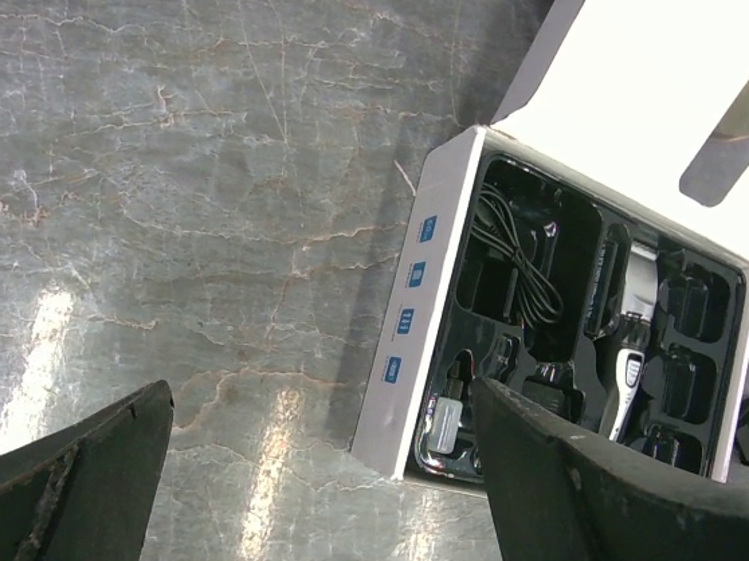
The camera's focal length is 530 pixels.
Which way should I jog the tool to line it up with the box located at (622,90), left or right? Right!
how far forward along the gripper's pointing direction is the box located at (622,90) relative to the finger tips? The box located at (622,90): 208 millimeters.
